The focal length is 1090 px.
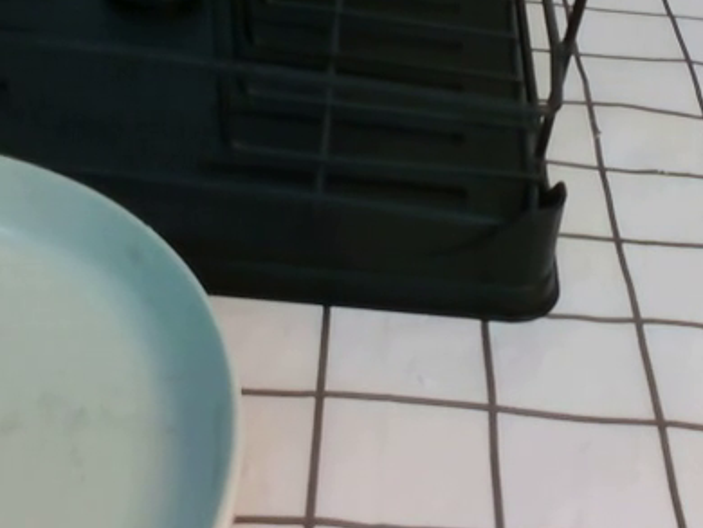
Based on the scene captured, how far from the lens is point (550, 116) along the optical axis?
0.335m

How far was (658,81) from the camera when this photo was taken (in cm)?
46.8

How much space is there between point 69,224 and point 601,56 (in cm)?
26.5

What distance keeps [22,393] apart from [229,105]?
122 mm

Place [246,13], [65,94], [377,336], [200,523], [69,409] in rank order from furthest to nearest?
[246,13], [65,94], [377,336], [69,409], [200,523]

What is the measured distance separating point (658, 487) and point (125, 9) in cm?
26.8

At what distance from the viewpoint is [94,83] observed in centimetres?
38.7

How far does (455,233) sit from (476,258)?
0.43 inches

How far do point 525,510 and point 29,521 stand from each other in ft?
0.417

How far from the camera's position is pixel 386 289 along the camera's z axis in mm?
341

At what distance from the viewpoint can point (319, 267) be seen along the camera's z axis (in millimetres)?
340

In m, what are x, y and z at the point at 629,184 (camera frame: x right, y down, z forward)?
(0.107, -0.030, 0.413)

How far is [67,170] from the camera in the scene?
1.116 feet

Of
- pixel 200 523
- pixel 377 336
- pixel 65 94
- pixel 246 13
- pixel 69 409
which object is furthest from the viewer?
pixel 246 13

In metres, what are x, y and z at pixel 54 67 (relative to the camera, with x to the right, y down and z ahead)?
(-0.105, -0.070, 0.392)

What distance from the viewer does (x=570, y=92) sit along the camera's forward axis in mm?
454

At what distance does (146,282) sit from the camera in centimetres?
30.4

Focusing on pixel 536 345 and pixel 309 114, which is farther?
pixel 309 114

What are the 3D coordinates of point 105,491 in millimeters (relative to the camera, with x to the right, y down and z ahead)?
(-59, 55, 273)

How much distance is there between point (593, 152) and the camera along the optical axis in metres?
0.425

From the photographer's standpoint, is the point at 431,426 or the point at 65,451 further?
the point at 431,426

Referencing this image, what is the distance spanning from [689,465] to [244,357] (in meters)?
0.134

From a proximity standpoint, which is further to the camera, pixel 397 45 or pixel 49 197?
pixel 397 45
